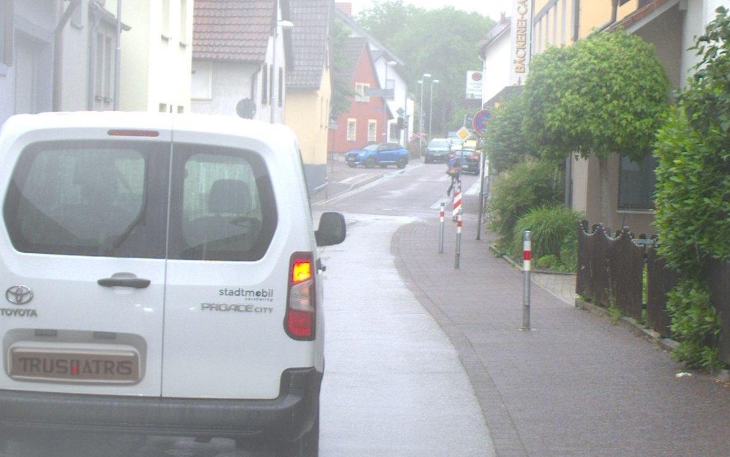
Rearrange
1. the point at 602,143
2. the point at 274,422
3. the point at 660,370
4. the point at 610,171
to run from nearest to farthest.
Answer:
the point at 274,422, the point at 660,370, the point at 602,143, the point at 610,171

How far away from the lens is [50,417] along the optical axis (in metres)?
9.44

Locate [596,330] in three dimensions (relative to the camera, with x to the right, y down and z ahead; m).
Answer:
(2.28, 1.00, 20.99)

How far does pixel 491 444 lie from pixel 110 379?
3.32 meters

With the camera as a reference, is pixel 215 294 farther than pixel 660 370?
No

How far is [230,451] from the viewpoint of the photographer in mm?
9476

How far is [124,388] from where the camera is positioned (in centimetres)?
957

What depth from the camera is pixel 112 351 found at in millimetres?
9505

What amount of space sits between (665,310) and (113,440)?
35.8ft

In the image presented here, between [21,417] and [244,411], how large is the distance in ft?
3.31

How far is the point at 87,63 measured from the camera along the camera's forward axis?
37.7m

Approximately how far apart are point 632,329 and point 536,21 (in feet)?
151

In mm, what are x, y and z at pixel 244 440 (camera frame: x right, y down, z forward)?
(-543, 945, 9463)

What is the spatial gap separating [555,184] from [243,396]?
3038 cm

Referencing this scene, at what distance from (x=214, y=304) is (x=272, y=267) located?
0.32 meters

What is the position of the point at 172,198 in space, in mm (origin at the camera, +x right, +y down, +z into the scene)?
(-876, -136, 9582)

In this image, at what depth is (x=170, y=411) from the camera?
9.51m

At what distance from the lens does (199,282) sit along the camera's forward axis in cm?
955

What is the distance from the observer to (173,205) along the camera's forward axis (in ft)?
31.5

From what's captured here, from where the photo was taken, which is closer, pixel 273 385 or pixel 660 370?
pixel 273 385

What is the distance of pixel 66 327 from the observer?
9508 mm

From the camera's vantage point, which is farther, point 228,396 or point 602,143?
point 602,143

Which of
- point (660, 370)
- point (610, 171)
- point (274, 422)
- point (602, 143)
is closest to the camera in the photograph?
point (274, 422)
